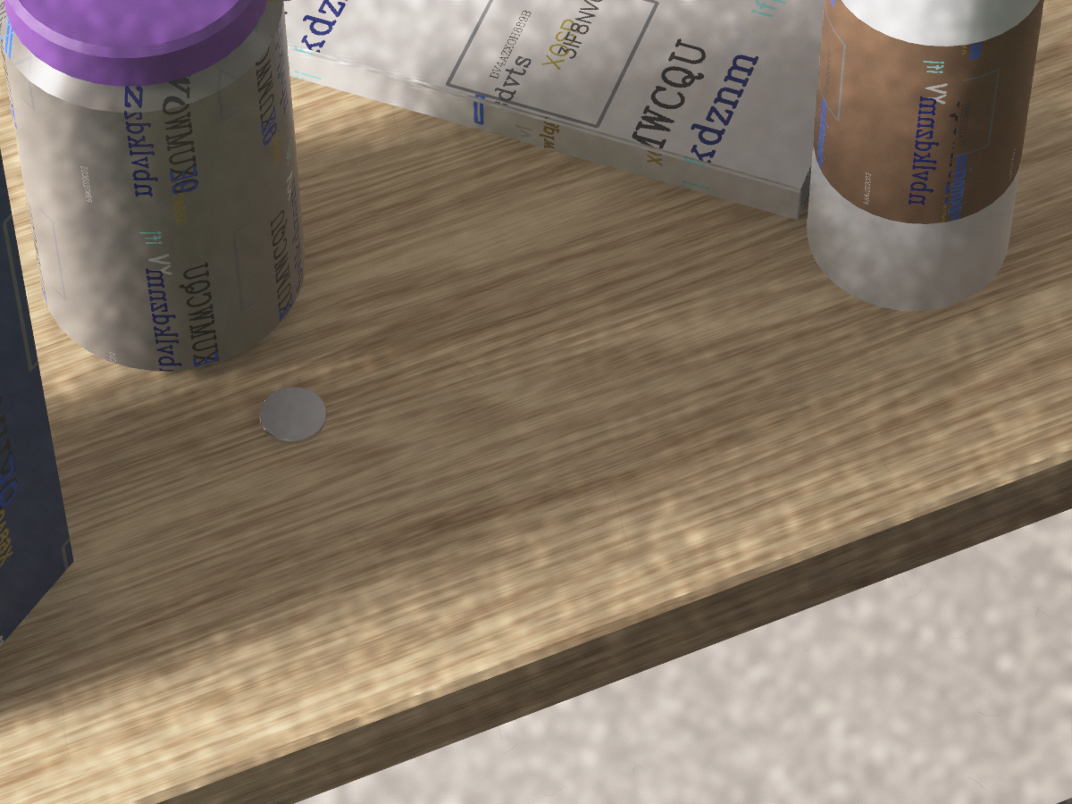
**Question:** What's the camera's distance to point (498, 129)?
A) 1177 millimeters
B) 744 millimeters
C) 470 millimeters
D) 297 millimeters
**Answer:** A

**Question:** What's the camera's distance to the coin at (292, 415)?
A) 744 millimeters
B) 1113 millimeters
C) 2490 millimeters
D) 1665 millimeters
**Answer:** B

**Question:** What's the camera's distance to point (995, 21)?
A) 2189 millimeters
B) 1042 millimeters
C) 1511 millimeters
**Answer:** B

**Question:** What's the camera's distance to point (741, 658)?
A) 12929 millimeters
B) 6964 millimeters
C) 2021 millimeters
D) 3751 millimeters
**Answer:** C

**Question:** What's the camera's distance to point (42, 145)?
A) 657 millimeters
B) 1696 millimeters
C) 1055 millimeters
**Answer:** C

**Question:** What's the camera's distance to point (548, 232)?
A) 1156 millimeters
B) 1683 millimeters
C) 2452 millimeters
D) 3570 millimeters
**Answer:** A

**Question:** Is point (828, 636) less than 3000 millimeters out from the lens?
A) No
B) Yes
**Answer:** B

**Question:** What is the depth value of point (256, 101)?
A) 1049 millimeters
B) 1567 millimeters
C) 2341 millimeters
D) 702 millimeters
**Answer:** A

